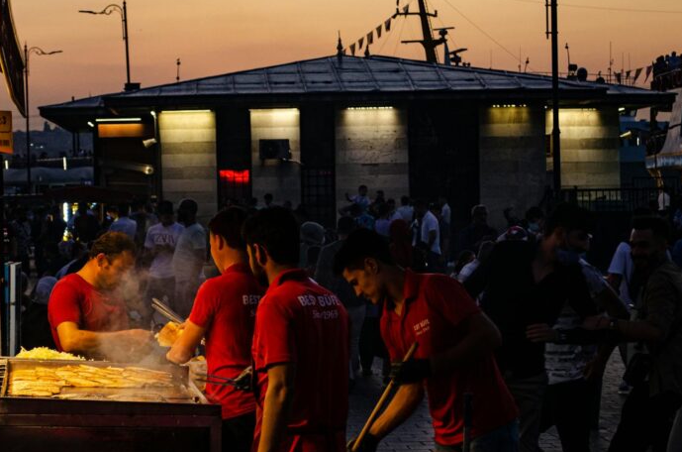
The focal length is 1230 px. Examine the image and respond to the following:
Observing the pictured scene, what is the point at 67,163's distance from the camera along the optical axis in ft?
230

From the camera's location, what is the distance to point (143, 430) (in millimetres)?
5397

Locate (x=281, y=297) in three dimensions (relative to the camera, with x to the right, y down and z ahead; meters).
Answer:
(-0.26, 0.31, 5.36)

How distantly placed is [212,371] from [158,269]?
12253mm

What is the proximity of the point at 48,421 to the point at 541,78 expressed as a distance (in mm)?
32151

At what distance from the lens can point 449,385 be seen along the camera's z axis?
5.87 metres

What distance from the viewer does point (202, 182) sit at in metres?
33.3

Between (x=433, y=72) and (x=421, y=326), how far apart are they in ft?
101

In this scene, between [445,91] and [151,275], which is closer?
[151,275]

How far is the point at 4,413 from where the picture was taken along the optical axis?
17.1 feet

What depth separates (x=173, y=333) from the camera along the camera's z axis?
7.99m

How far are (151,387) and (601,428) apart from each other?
20.9 feet

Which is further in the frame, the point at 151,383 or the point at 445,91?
the point at 445,91

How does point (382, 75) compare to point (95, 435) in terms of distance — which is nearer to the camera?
point (95, 435)

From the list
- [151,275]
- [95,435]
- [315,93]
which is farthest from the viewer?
[315,93]

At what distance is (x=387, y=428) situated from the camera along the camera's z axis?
5842 millimetres

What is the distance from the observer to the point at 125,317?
8.27 meters

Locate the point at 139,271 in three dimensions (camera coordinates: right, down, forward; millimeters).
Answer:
(-3063, 682, 18603)

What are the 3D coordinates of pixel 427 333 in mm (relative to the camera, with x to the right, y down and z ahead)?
(406, 507, 5827)

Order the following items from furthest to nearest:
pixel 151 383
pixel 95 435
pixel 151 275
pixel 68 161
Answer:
pixel 68 161 → pixel 151 275 → pixel 151 383 → pixel 95 435

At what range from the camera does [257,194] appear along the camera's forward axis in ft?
110

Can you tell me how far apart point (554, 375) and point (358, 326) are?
23.3 ft

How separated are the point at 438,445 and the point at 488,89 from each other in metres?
27.9
